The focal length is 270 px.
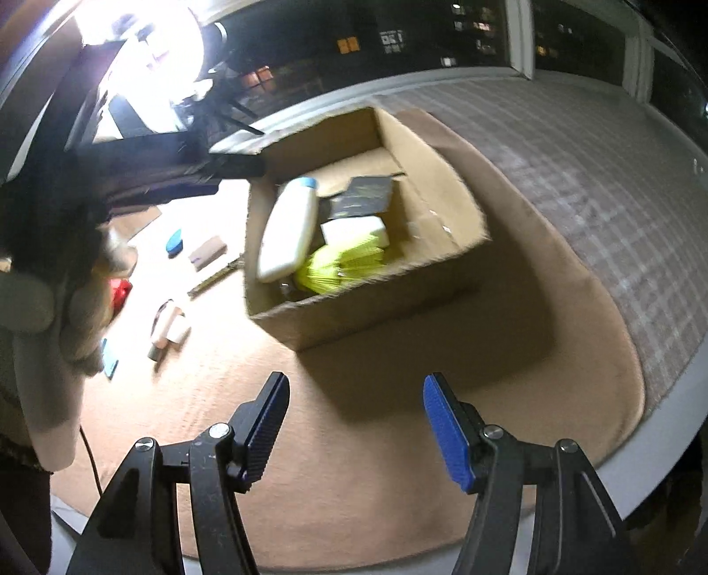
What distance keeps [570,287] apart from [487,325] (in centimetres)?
8.5

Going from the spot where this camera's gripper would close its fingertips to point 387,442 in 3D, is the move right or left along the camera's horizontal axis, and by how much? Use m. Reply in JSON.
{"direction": "right", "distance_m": 0.021}

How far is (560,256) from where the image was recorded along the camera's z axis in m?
0.182

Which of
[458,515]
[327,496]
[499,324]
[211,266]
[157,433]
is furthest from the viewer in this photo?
[211,266]

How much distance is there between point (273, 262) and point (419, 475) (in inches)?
7.08

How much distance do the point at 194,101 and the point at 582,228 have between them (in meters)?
0.600

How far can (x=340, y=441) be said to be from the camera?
17.1cm

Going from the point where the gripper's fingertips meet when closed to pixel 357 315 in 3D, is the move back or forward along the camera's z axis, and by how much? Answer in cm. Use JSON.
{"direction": "forward", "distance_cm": 5.1}

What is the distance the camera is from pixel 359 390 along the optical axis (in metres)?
0.184

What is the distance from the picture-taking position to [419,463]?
151mm

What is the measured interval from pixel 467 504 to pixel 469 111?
19.57 inches

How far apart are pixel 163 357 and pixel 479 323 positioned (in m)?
0.319

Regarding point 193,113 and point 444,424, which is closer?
point 444,424

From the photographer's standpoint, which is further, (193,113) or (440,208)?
(193,113)

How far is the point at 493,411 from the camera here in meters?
0.152

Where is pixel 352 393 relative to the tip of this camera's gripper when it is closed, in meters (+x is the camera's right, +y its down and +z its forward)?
(-0.003, 0.023, 0.055)

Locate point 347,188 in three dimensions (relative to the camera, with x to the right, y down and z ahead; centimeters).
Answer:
(-0.7, -12.2, 25.8)

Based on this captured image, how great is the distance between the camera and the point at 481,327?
0.591 ft

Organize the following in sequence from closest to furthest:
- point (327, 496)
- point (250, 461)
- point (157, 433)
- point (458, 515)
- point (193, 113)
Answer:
1. point (250, 461)
2. point (458, 515)
3. point (327, 496)
4. point (157, 433)
5. point (193, 113)

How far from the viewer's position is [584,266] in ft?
0.565

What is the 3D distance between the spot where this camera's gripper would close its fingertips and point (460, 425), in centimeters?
6.2

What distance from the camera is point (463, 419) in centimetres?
7.9

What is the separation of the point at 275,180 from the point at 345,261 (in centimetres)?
20.2

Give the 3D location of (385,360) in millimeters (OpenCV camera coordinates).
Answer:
(22, 36, 190)

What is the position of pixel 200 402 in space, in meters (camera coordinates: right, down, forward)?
(-0.142, 0.086, 0.213)

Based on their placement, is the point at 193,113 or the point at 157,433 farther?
the point at 193,113

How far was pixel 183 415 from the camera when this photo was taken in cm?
21.2
